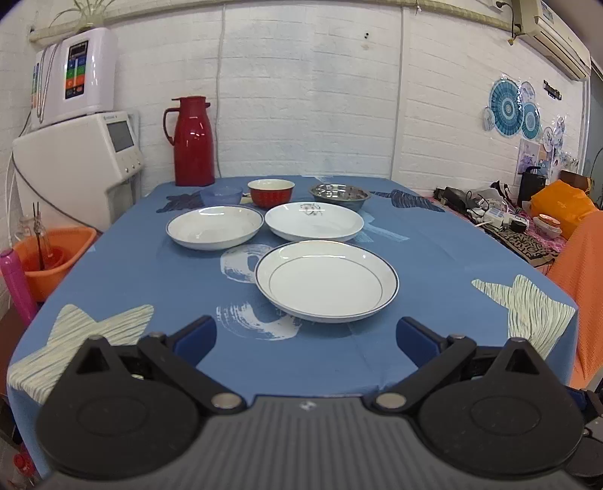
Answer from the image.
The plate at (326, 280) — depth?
37.4 centimetres
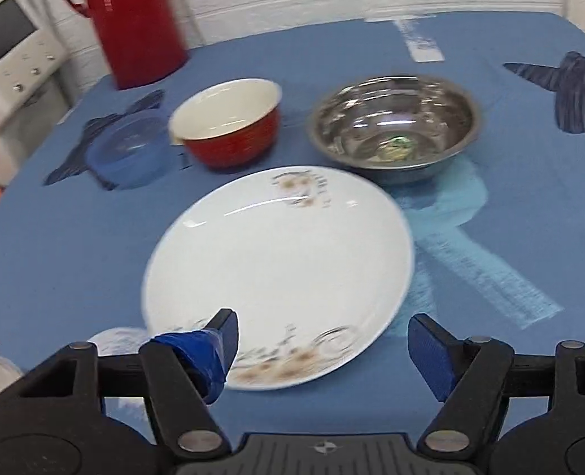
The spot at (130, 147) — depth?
44.8 centimetres
